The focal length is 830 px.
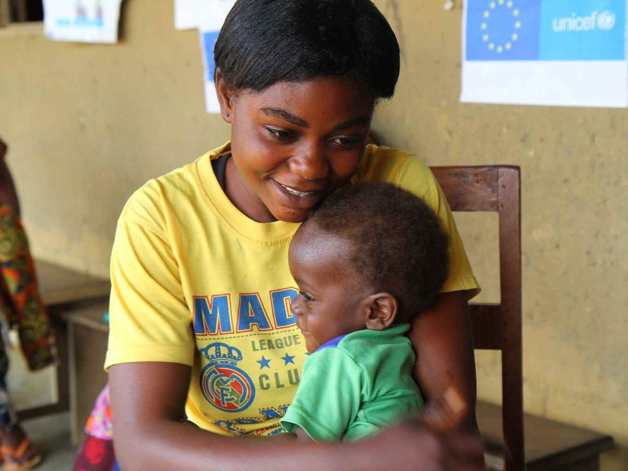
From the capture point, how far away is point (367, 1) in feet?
4.62

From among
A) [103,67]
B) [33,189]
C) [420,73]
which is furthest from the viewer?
[33,189]

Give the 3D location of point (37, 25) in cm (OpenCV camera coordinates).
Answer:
(-157, -120, 473)

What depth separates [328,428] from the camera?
4.21 ft

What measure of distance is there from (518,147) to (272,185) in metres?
1.37

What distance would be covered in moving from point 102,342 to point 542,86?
8.02 feet

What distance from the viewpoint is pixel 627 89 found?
2.27 metres

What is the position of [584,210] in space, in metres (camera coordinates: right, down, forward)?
(0.80, -0.07, 2.44)

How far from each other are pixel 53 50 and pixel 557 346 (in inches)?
132

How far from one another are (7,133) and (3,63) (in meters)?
0.45

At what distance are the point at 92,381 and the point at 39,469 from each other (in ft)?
1.57

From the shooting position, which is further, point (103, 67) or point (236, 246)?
point (103, 67)

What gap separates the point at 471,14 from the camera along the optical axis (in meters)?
2.63

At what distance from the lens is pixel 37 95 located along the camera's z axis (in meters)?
4.93

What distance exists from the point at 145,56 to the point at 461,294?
2.93m

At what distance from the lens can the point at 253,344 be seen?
59.0 inches

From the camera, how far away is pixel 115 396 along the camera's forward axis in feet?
4.53

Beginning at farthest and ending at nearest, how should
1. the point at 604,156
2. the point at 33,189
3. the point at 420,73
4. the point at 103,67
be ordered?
1. the point at 33,189
2. the point at 103,67
3. the point at 420,73
4. the point at 604,156

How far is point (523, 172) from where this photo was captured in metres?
2.58

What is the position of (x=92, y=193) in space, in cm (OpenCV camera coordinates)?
(-124, -24, 467)

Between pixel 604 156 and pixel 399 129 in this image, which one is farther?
pixel 399 129

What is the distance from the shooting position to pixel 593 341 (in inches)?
97.5

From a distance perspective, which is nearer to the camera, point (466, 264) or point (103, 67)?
point (466, 264)
